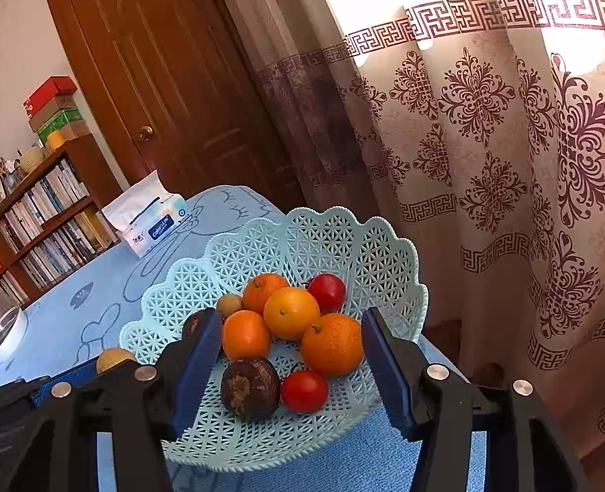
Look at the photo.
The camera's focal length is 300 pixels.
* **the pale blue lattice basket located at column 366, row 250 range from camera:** 224 mm
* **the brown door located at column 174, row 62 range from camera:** 1088 mm
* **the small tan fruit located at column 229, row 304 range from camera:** 238 mm
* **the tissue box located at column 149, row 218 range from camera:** 461 mm
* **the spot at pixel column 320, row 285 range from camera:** 219 mm
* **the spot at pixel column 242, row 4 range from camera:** 734 mm
